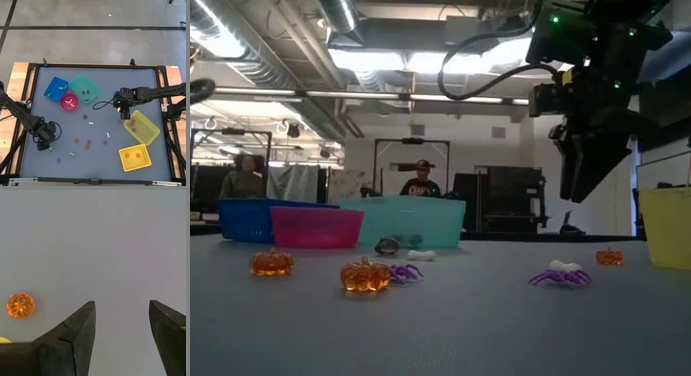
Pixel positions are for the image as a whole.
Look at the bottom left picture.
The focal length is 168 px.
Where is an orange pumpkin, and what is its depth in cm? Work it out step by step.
Location: (20, 306)
Edge pixels: (17, 293), (23, 317)
Span in pixels = sqrt((23 - 17)**2 + (317 - 293)**2) = 25 px
Actual span ~ 2.3 cm
Distance = focal length * actual span / span in pixels = 168 * 2.3 / 25 = 15.5 cm
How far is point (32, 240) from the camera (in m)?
0.157
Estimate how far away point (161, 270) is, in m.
0.180
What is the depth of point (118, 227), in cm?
16.9
